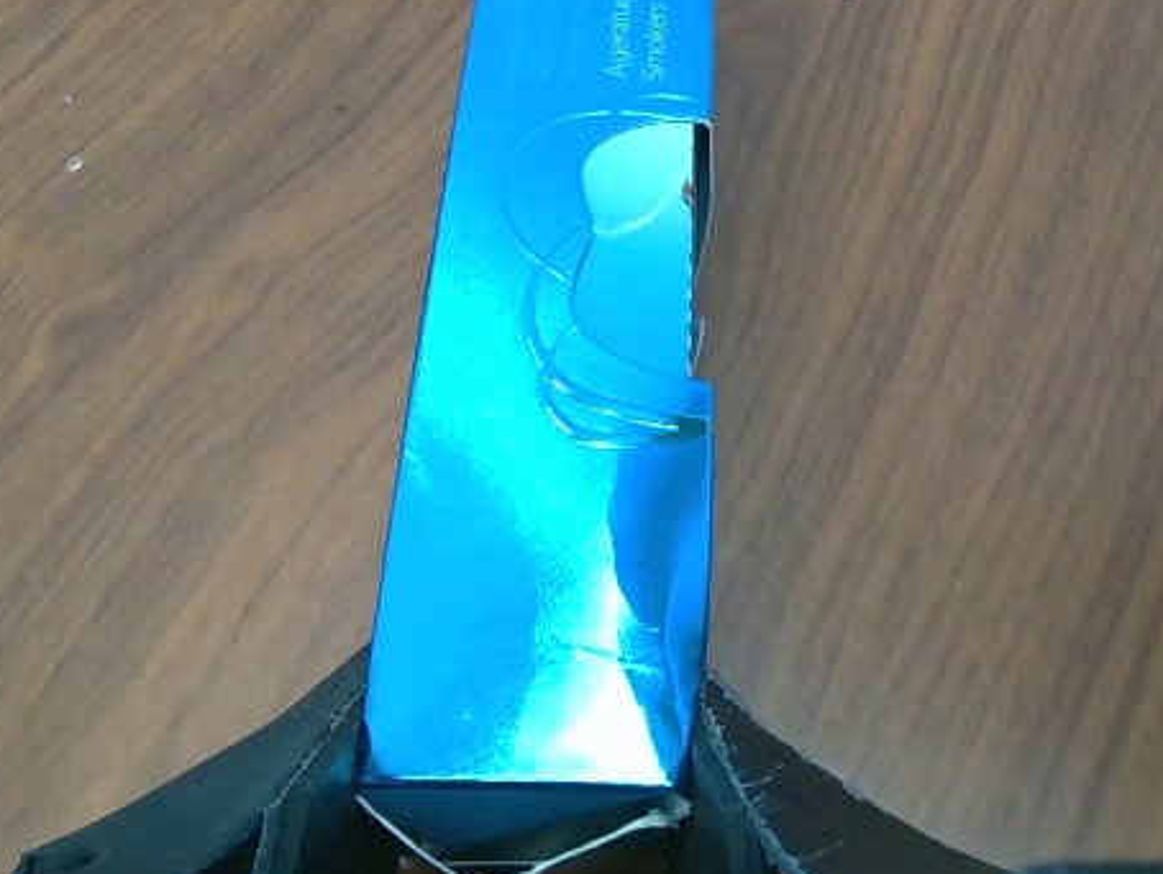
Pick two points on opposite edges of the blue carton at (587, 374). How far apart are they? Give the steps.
Physical span ≈ 3.9 cm
Edge pixels: (418, 355), (711, 389)
Span in the image = √((711 − 418)² + (389 − 355)²) = 295 px
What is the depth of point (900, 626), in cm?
16.7
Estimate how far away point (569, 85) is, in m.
0.154
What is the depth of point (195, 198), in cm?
20.9
